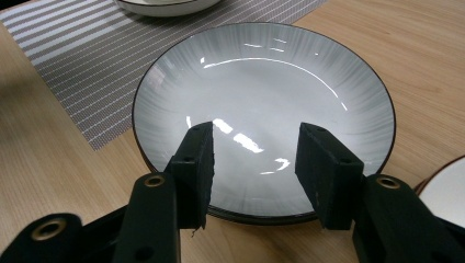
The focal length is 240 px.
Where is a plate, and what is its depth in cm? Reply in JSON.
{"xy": [257, 78], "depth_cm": 21.6}
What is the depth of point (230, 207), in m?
0.13
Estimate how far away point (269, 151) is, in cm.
17.7
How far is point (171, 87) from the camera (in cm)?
19.7
